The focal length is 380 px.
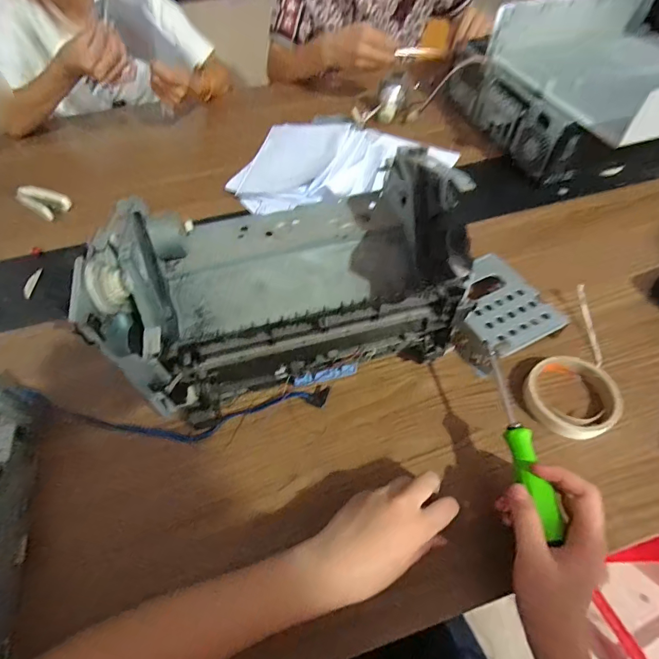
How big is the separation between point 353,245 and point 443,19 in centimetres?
91.3

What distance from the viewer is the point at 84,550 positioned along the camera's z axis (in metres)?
0.34

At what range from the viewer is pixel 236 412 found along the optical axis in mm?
415

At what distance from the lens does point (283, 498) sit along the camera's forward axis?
37.1cm

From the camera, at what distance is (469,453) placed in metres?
0.39

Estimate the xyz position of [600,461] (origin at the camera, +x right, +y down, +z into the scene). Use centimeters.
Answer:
(26.7, 13.0, 37.5)

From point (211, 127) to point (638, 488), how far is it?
87.5 cm

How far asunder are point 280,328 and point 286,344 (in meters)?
0.02

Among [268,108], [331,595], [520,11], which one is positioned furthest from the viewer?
[268,108]

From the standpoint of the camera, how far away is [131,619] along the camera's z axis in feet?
0.91

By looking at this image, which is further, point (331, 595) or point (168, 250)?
point (168, 250)

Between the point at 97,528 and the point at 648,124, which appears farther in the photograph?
the point at 648,124

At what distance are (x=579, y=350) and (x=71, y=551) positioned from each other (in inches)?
22.23

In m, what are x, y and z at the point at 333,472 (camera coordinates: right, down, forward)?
(0.004, 0.142, 0.380)

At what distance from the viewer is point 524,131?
2.070 feet

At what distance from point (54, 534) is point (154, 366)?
20.3 centimetres

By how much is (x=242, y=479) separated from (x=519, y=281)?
0.39 meters

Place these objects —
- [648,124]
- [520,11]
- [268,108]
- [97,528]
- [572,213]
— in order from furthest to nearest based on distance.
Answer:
1. [268,108]
2. [520,11]
3. [572,213]
4. [648,124]
5. [97,528]

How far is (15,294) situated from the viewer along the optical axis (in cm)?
53.8

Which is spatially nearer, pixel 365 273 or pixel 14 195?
pixel 365 273

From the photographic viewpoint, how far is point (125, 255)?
29.0 cm

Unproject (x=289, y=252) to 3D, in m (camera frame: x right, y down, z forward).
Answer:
(-0.047, -0.091, 0.451)

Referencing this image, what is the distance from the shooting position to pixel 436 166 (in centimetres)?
36.1
